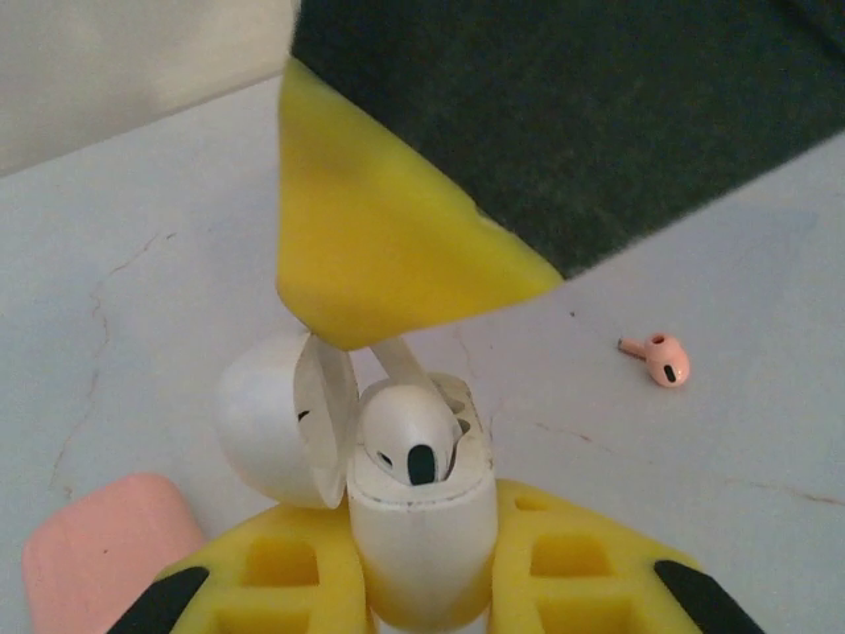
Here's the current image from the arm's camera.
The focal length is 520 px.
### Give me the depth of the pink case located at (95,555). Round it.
14 centimeters

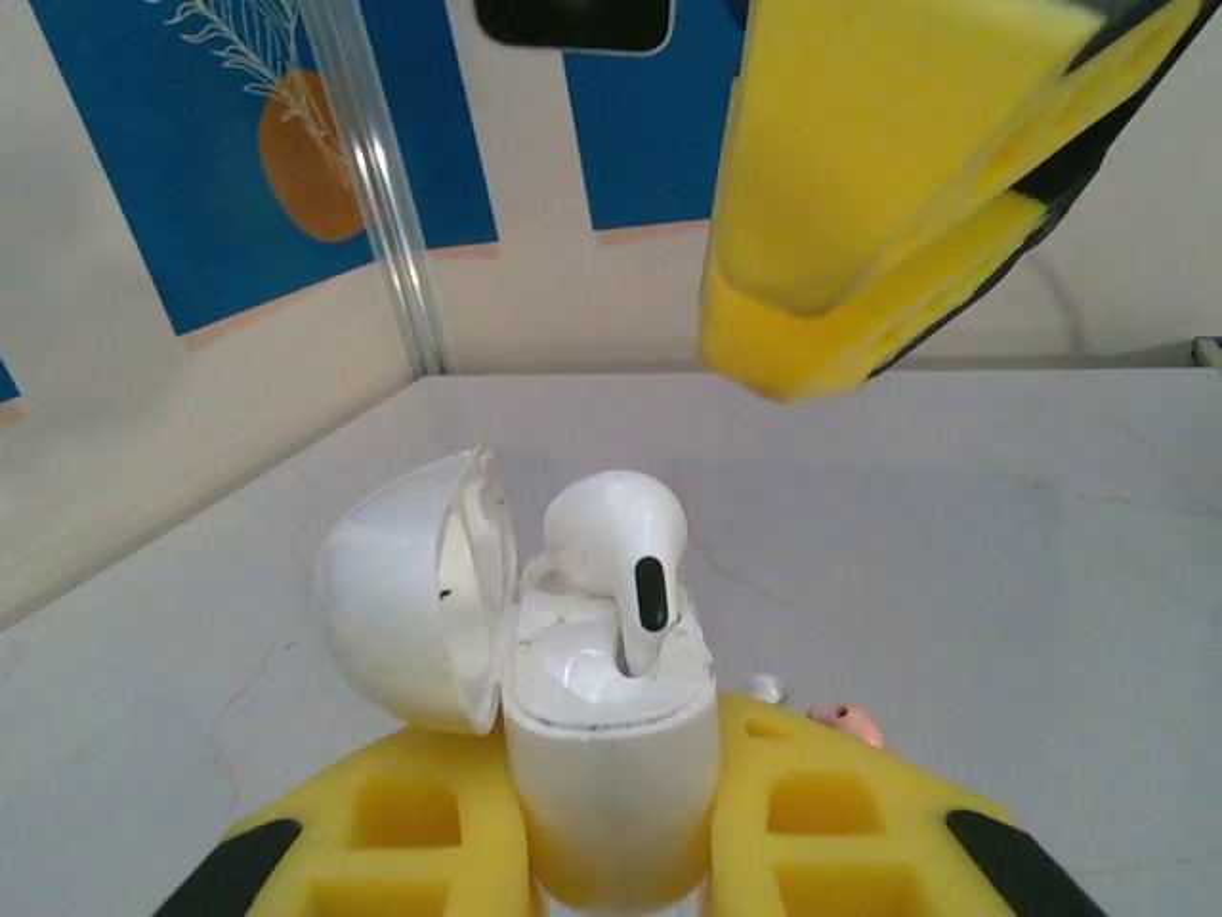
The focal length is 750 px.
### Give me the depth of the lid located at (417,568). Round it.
6 centimeters

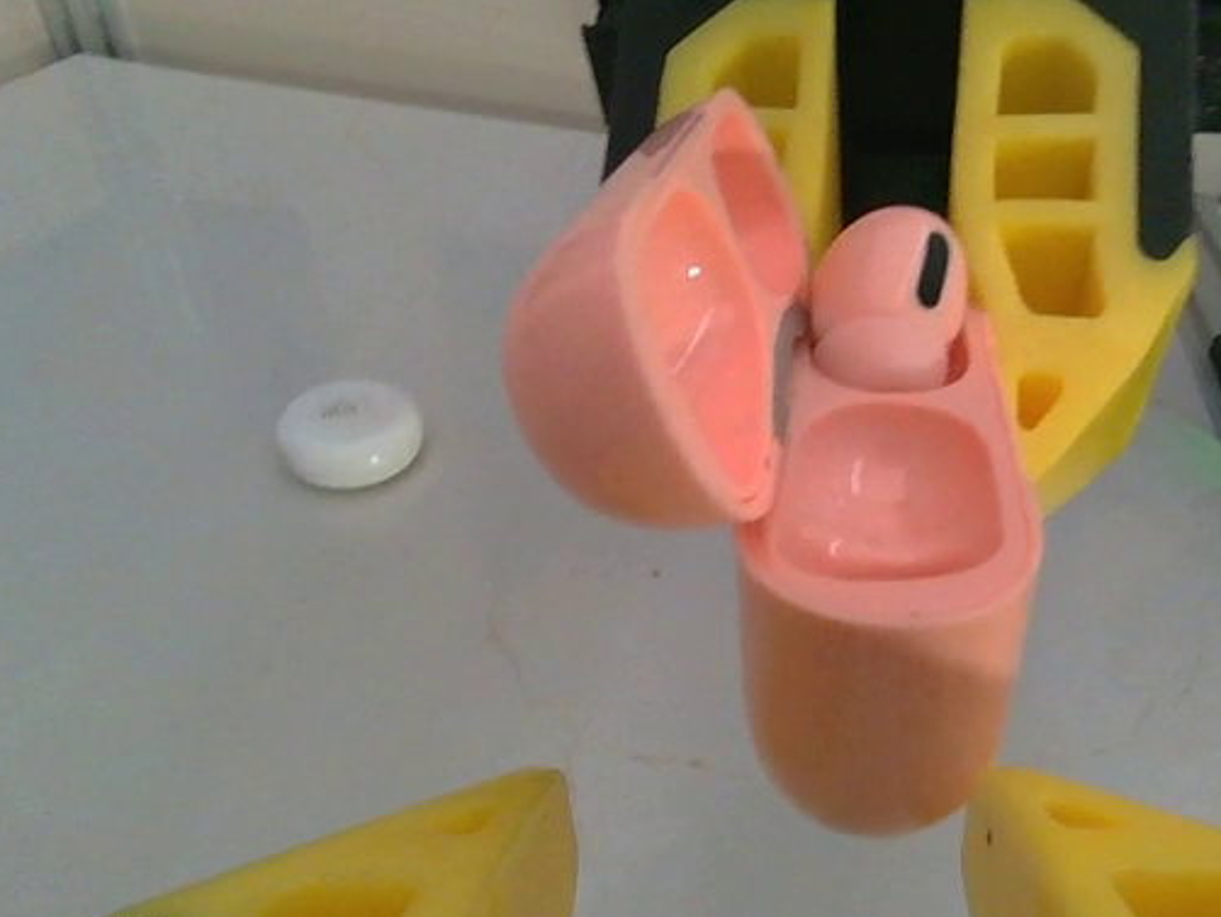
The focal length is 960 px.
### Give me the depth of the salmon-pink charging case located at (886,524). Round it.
7 centimeters

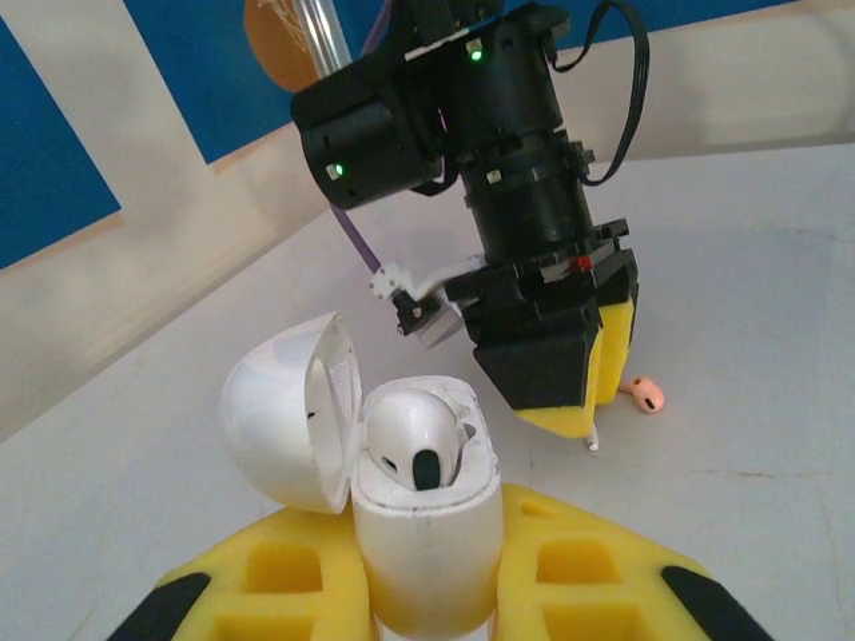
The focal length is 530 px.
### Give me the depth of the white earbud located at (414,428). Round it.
7 centimeters

